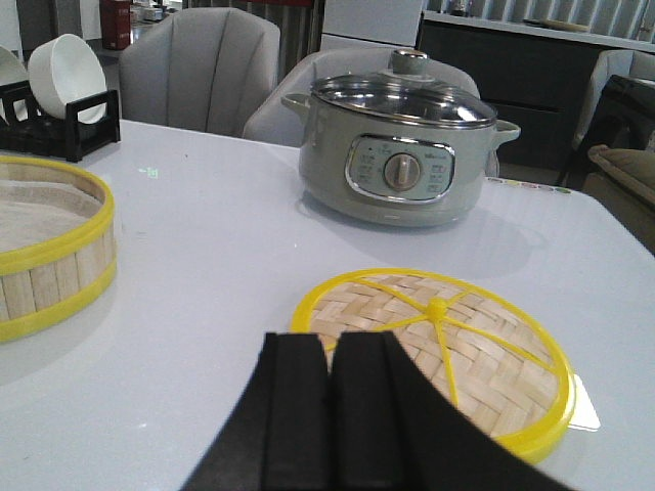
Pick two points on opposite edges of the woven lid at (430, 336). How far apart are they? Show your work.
Physical span ≈ 21.2 cm
Opposite edges: (324, 283), (572, 408)
Apparent span = √((572 − 324)² + (408 − 283)²) = 278 px
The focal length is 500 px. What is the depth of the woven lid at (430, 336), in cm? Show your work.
Distance = focal length × physical span ÷ apparent span = 500 × 21.2 ÷ 278 = 38.1 cm
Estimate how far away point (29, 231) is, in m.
0.450
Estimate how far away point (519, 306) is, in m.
0.499
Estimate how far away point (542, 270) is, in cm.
57.5
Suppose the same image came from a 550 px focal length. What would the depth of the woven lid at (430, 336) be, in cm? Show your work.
Distance = focal length × physical span ÷ apparent span = 550 × 21.2 ÷ 278 = 41.9 cm
